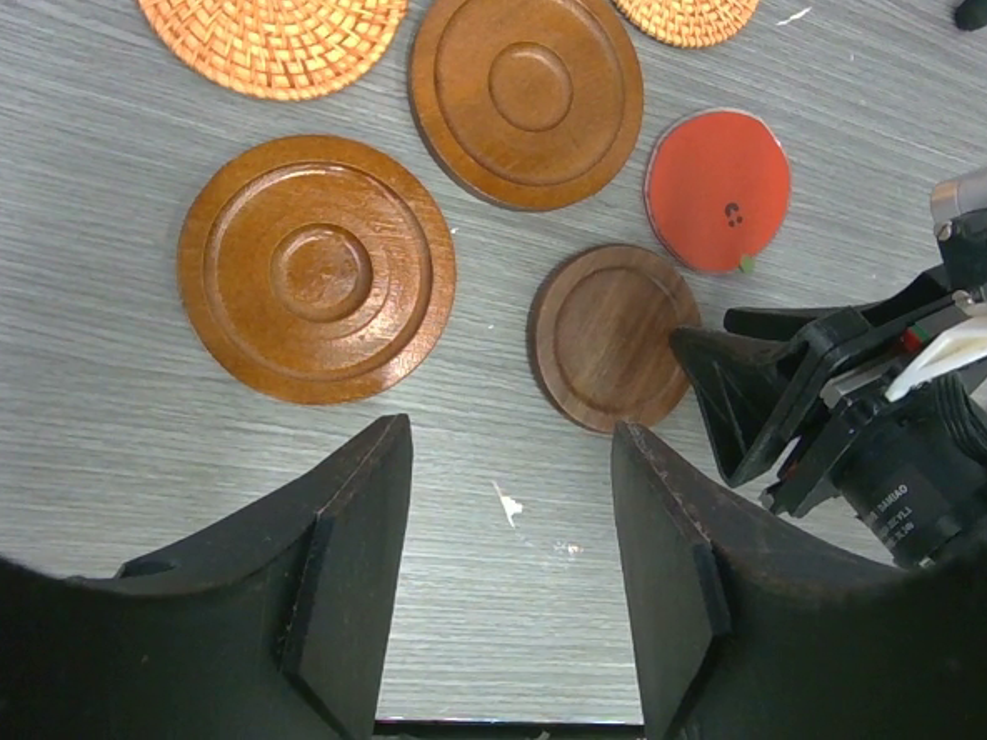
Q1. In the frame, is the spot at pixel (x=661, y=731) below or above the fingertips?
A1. below

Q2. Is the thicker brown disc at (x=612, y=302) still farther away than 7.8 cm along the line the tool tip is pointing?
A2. yep

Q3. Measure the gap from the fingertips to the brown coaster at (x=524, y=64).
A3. 22 cm

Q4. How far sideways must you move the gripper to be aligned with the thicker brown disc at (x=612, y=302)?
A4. right by 5 cm

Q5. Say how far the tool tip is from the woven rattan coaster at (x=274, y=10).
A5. 23 cm

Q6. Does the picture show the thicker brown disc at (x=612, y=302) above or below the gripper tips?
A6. above

